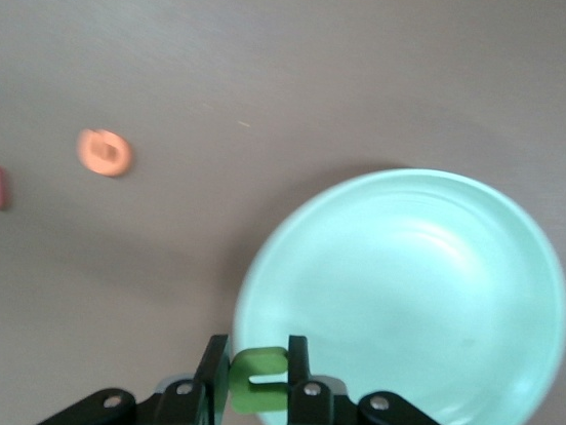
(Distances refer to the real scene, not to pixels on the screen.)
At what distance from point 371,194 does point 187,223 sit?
4.47 inches

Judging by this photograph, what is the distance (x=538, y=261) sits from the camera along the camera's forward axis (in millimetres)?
236

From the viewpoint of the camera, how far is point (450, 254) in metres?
0.249

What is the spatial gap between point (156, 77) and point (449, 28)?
0.176 m

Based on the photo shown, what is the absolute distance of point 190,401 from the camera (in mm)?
112

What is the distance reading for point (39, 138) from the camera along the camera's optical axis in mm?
236

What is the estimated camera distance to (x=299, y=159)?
24.3 cm

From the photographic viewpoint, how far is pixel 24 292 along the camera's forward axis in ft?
0.818

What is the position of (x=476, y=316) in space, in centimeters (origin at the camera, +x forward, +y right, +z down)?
(25.8, 12.7, 6.8)

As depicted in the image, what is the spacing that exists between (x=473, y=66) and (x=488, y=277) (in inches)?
5.21

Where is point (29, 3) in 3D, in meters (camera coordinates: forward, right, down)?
(0.224, -0.143, -0.118)

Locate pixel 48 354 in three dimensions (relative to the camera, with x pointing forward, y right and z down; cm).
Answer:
(25.6, -15.2, 9.2)

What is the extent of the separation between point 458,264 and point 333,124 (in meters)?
0.119

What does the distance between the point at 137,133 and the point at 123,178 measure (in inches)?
1.11

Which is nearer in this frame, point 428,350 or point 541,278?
point 541,278

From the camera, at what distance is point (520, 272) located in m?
0.245

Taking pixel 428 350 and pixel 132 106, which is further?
pixel 428 350

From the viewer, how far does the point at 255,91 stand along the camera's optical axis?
23.6 centimetres

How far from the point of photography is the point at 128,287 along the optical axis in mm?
251

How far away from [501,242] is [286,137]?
14.8 cm
